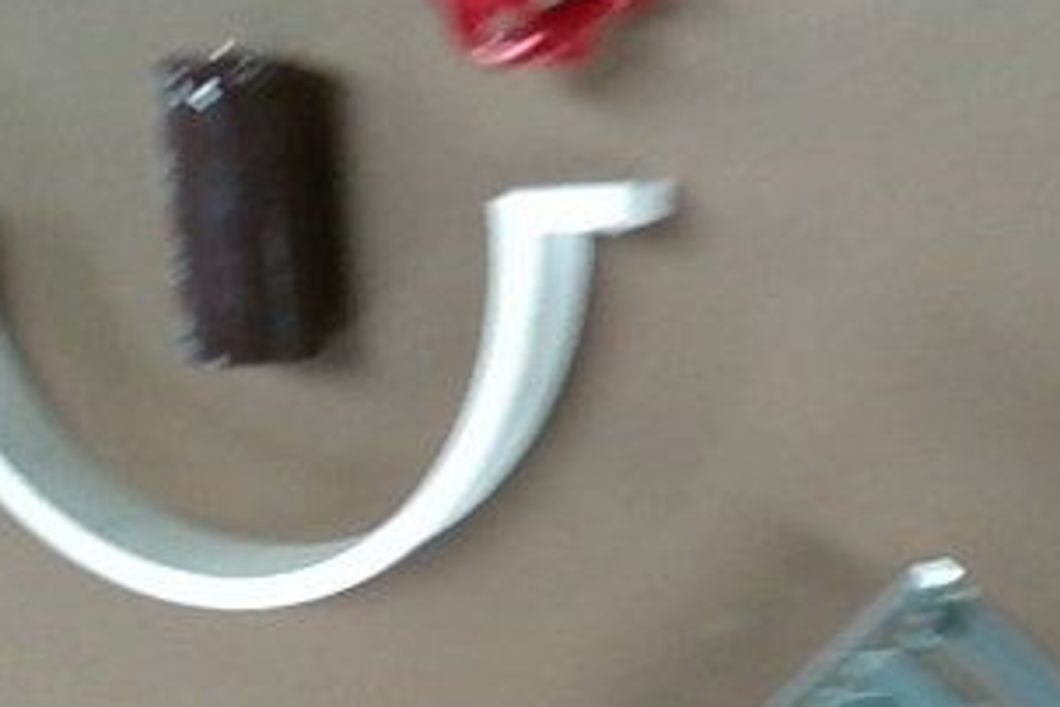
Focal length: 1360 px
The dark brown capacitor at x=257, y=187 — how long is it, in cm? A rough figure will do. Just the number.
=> 6
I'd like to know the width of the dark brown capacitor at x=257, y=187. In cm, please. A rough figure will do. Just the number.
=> 4
